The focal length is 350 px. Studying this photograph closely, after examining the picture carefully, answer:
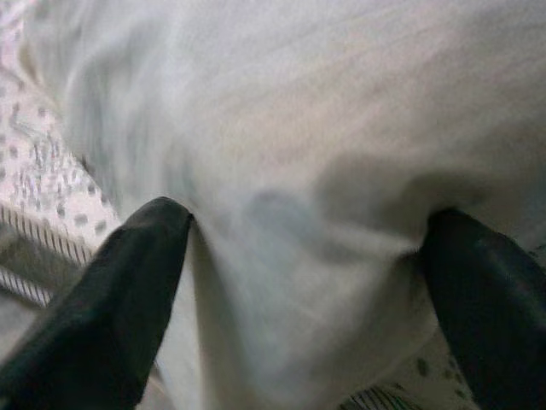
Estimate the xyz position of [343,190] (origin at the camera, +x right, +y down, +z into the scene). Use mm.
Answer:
(14, -2, 68)

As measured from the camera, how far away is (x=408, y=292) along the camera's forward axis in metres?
0.085

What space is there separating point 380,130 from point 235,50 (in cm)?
4.2

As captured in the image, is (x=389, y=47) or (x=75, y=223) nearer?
(x=389, y=47)

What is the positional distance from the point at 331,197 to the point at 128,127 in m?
0.088

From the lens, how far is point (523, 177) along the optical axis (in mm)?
75

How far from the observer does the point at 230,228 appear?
83 millimetres

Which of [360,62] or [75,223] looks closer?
[360,62]

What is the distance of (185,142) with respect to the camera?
0.089m

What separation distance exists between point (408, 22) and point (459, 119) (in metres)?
0.021

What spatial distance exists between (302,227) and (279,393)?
0.049 meters

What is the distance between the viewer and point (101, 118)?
0.147 m

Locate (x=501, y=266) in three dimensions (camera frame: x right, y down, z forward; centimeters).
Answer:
(4.3, 1.2, 6.6)

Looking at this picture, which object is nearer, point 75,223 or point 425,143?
point 425,143

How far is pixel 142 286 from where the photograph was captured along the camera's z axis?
0.220 feet

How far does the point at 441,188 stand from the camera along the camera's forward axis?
72 mm

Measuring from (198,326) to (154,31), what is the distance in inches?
3.60

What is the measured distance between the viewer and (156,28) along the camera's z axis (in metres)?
0.105

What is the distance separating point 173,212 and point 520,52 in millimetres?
77

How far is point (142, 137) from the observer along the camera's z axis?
113mm

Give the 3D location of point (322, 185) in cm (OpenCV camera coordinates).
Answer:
(1.0, -0.3, 6.9)
